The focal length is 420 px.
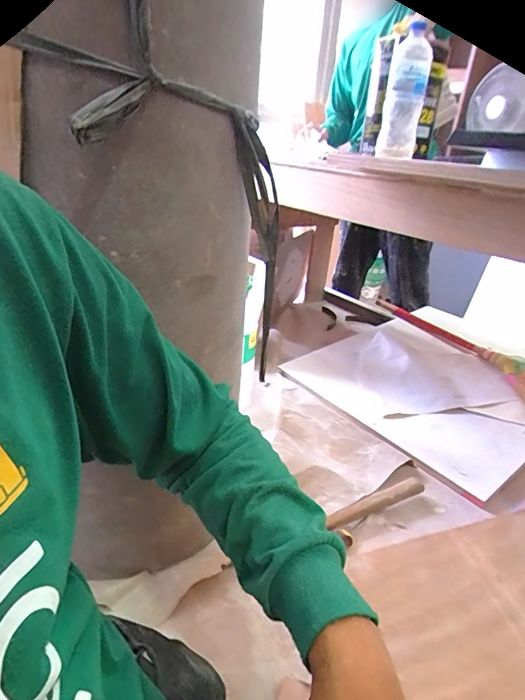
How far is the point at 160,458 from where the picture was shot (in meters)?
0.345

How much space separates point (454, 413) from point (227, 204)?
82.6cm

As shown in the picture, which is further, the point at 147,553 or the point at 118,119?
the point at 147,553

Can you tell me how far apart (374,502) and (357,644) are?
52.4cm

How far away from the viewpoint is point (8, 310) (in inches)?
8.33

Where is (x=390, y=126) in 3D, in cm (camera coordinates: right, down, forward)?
(27.0, -47.0, 88.2)

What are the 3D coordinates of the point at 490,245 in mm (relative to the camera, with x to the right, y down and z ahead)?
(373, -171, 685)

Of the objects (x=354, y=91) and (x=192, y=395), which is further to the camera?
(x=354, y=91)

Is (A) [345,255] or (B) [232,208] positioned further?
(A) [345,255]

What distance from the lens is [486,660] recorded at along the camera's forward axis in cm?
46.6

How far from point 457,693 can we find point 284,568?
327 mm

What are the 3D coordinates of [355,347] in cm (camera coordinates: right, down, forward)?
(27.4, -0.6, 123.0)

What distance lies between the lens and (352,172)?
0.814 m

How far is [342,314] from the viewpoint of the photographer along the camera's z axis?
163.4cm

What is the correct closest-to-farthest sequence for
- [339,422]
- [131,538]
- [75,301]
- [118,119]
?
[75,301]
[118,119]
[131,538]
[339,422]

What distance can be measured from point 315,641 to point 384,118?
36.92 inches

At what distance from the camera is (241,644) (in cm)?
54.2

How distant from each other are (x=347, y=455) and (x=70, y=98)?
766mm

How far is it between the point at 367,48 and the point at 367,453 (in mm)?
1363

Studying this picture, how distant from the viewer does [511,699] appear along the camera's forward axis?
1.432ft

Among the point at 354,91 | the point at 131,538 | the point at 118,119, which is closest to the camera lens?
the point at 118,119

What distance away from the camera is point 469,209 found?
688mm

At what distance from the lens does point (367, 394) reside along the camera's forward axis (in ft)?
3.460
